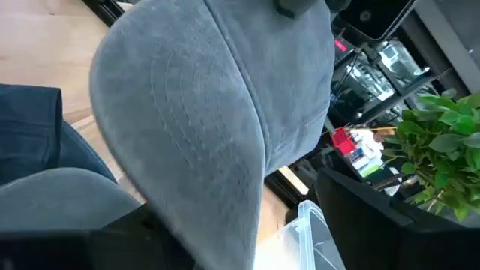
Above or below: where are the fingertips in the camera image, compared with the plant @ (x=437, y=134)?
below
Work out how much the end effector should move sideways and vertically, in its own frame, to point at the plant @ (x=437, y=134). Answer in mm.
right 288 mm; down 74 mm
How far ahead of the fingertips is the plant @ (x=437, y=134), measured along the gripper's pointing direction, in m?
0.26 m
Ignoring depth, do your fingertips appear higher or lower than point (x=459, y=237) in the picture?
higher
